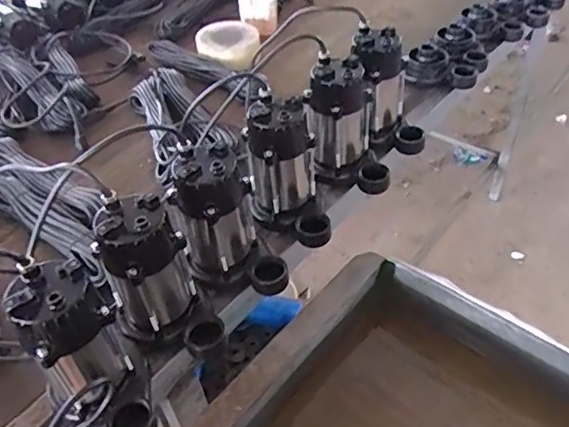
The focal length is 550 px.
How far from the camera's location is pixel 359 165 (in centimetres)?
95.3

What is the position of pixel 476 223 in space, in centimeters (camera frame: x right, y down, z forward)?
(64.8, 3.5, 185.8)

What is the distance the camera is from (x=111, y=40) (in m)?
1.352

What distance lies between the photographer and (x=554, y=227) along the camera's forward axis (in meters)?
1.909

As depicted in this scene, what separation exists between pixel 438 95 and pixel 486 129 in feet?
4.124

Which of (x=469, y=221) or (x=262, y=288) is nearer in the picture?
(x=262, y=288)

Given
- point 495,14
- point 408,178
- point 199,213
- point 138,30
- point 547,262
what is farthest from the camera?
point 408,178

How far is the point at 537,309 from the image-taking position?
64.62 inches

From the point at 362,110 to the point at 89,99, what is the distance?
0.563 metres

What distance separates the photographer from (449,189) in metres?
2.033

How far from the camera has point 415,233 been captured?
1.923 meters

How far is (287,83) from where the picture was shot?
52.64 inches

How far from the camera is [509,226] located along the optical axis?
1.889 meters

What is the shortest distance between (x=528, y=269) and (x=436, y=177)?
483mm

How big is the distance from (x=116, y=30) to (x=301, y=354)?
3.301 ft

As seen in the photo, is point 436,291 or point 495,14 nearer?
point 436,291

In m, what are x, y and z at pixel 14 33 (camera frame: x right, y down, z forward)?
(-0.653, -0.435, 1.331)

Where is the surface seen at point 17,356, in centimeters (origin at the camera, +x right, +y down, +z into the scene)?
(-34.5, 18.6, 71.4)

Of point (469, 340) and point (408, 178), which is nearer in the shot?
point (469, 340)

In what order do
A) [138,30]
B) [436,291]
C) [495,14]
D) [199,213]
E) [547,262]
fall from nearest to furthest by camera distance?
[199,213]
[436,291]
[495,14]
[138,30]
[547,262]

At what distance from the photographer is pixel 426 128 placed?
3.775 feet

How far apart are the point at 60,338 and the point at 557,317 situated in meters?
1.486

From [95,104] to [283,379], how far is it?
2.313 feet
